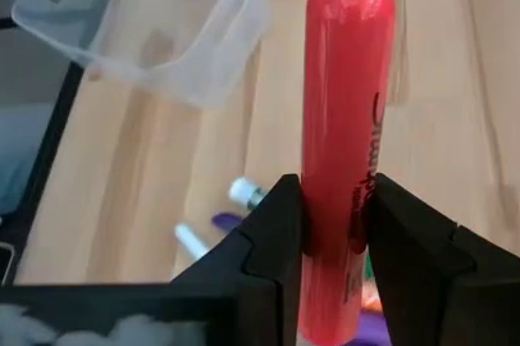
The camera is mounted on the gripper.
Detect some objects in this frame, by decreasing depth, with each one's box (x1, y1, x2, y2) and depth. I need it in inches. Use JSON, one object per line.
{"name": "white capped marker", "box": [229, 177, 266, 210], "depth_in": 12.1}
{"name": "white capped marker", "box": [174, 223, 210, 261], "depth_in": 12.0}

